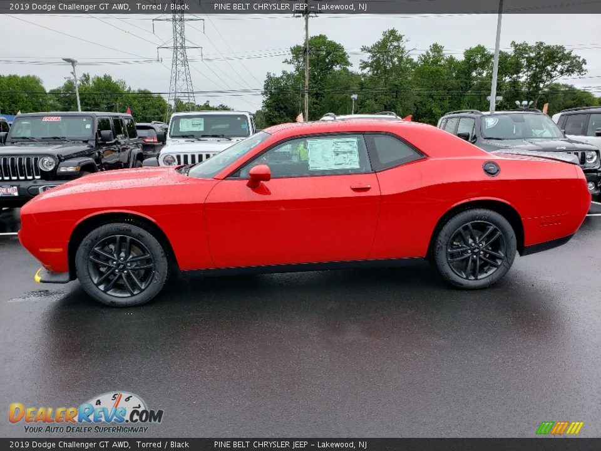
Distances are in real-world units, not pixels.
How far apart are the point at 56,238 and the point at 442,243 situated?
353 cm

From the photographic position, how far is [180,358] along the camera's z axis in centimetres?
320

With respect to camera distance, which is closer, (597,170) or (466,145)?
(466,145)

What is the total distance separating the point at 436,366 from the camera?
3.07 m

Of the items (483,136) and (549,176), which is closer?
(549,176)

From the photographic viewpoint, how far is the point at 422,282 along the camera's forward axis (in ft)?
15.4

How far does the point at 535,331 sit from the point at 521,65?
266 ft

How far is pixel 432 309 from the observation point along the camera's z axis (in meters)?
4.01

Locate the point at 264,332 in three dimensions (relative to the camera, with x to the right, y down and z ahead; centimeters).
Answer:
(-29, 87, 359)

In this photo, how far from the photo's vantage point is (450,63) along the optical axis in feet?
257

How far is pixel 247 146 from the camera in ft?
14.4

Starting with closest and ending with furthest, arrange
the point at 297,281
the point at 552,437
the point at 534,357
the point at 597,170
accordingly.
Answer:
the point at 552,437
the point at 534,357
the point at 297,281
the point at 597,170

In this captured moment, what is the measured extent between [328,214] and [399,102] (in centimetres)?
6644

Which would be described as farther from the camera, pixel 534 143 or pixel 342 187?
pixel 534 143

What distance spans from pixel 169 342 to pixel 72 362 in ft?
2.23

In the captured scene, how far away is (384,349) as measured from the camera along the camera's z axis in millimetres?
3309

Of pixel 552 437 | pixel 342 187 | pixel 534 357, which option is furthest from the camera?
pixel 342 187

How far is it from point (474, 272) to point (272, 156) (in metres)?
2.30

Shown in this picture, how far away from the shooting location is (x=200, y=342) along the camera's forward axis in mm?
3428

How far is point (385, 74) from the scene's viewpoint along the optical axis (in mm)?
67750

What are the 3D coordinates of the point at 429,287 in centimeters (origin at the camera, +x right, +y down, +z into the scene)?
(133, 63, 454)

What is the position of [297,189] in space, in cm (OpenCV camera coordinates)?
(-3, -32, 394)

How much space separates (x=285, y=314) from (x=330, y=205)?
1.05 metres
